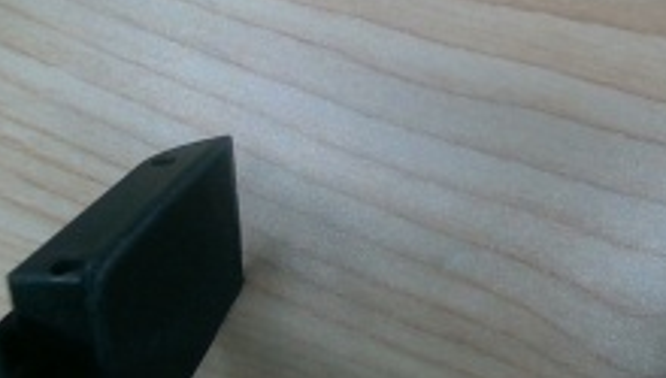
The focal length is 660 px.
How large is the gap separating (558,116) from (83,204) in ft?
0.266

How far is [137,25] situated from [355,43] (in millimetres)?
42

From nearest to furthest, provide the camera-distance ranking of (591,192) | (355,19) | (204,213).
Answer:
(204,213), (591,192), (355,19)

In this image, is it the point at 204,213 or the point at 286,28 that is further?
the point at 286,28

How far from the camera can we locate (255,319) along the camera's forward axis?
103 millimetres

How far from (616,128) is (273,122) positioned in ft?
0.193

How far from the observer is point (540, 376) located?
9.3cm

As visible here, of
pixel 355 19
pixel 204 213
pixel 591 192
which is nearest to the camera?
pixel 204 213

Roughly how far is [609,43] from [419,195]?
4.6cm

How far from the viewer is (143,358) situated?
7.1 centimetres

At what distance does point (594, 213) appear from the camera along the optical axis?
0.101 m

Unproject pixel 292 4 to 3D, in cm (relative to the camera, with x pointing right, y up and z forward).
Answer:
(-0.7, 3.5, 12.7)

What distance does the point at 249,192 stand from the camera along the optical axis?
4.41 inches

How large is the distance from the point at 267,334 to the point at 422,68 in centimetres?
5.2

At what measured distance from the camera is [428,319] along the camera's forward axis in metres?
0.099

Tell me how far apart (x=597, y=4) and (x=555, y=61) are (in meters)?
0.016

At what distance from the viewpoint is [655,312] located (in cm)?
9.4

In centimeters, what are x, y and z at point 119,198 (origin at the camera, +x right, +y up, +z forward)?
(-2.3, -0.1, 7.6)

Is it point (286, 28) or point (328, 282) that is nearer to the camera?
point (328, 282)

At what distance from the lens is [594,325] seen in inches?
3.72

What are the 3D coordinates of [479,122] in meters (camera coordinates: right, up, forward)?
(0.025, 0.011, 0.111)

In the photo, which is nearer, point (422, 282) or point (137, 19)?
point (422, 282)

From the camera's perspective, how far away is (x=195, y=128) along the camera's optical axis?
118mm
